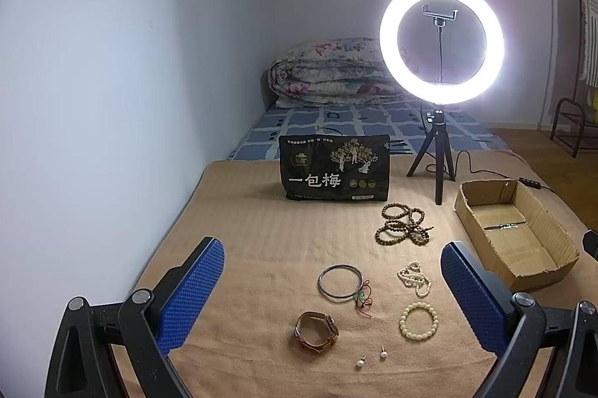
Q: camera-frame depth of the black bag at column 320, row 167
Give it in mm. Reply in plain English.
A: Seen from the camera, the black bag at column 320, row 167 lies at a depth of 573 millimeters.
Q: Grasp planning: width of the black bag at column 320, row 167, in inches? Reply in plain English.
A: From the image, the width of the black bag at column 320, row 167 is estimated at 5.6 inches.
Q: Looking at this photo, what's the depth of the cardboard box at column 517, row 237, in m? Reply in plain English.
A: The cardboard box at column 517, row 237 sits 0.422 meters from the camera.
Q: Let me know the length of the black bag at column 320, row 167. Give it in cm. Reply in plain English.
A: Taking its longest dimension, the black bag at column 320, row 167 measures about 23.5 centimeters.
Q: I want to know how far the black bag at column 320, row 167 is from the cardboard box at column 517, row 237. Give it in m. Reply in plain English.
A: The real-world distance between the black bag at column 320, row 167 and the cardboard box at column 517, row 237 is approximately 0.446 meters.
